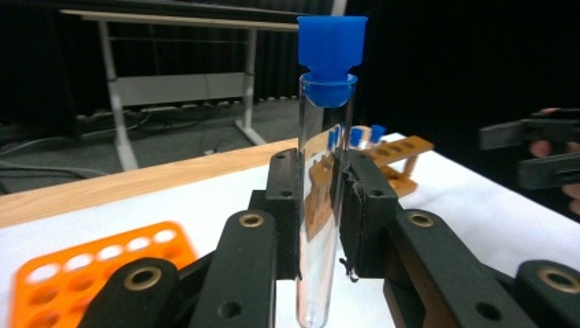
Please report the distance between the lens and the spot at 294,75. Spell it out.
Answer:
Two hundred sixty-three centimetres
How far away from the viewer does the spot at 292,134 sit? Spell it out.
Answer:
Two hundred ten centimetres
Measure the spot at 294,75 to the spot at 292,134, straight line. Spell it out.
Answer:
Seventy-eight centimetres
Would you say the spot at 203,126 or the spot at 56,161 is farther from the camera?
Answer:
The spot at 203,126
